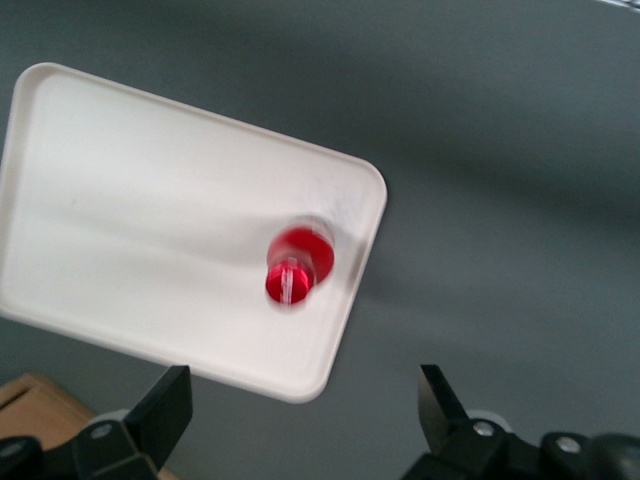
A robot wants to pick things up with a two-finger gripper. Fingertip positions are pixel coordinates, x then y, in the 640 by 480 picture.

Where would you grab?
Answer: [[270, 244], [315, 301]]

